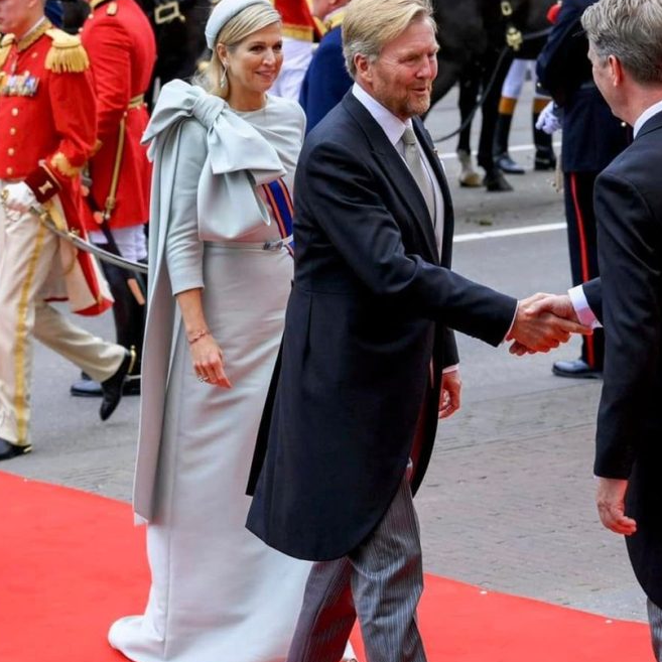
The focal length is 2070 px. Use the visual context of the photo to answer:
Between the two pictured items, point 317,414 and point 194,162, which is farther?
point 194,162

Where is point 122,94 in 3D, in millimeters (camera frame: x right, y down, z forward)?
(-926, -1051, 9237)

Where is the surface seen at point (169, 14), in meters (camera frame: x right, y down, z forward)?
(-1.07, -2.10, 13.78)

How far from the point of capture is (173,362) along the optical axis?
572 cm

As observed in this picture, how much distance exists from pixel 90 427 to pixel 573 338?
2.91 meters

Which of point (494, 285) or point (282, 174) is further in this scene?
point (494, 285)

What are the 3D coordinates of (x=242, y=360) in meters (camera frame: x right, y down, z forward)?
(-0.24, 0.08, 5.65)

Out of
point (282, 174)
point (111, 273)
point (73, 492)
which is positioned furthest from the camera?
point (111, 273)

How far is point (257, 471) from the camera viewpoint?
5.16 m

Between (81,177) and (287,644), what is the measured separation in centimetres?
409

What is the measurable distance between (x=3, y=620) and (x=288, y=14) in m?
7.40

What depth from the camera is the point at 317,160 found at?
4651mm

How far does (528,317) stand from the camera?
4.64 meters

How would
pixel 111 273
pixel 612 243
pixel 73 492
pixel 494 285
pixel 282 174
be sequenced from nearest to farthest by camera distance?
pixel 612 243 < pixel 282 174 < pixel 73 492 < pixel 111 273 < pixel 494 285

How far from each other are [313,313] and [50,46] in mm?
4010

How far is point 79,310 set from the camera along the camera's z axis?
8.63 meters

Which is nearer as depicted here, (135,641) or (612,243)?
(612,243)

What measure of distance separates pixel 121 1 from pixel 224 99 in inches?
147

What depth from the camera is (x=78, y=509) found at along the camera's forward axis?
7.55 metres

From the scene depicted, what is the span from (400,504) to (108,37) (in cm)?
487

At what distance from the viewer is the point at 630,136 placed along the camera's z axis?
946 cm

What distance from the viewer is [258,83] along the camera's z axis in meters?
5.58

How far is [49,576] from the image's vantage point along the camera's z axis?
263 inches
